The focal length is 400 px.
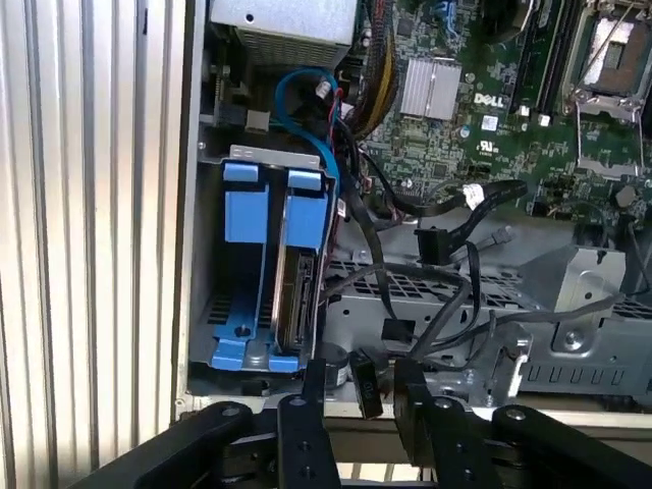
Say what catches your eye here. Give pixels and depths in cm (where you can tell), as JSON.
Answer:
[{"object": "thin blue cable", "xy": [280, 100]}, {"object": "green motherboard", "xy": [489, 123], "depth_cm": 33.9}, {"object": "flat silver-grey hard disk", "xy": [292, 295], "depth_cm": 22.3}, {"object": "black cable connector", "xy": [367, 377]}]

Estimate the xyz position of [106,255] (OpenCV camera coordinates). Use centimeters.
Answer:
(-10.7, 0.3, 19.4)

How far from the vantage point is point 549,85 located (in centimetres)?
31.8

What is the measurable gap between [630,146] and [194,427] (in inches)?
16.65

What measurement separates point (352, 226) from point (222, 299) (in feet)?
0.43

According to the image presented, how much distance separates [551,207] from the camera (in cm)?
36.4

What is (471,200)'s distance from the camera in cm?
25.7

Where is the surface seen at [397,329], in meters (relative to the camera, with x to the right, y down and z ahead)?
(0.052, 0.059, 0.295)

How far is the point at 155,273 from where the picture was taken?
0.20m

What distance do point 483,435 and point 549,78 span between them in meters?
0.31

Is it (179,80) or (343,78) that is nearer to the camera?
(179,80)

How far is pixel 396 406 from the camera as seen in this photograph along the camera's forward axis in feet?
0.46

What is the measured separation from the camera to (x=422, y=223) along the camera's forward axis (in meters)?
0.36

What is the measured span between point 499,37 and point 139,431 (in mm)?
337

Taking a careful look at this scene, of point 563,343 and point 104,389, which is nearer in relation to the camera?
point 104,389

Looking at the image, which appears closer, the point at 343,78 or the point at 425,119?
the point at 343,78

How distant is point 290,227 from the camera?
8.17 inches

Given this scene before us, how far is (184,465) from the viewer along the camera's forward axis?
89 mm
